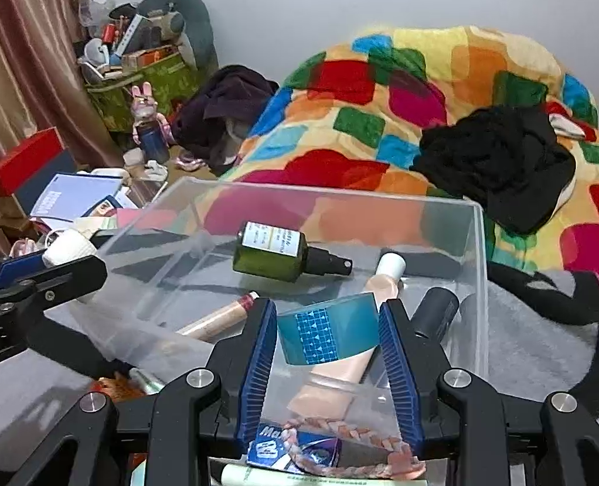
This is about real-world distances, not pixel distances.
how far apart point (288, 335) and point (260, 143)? About 700 millimetres.
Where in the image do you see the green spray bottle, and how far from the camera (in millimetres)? (272, 251), 272 millimetres
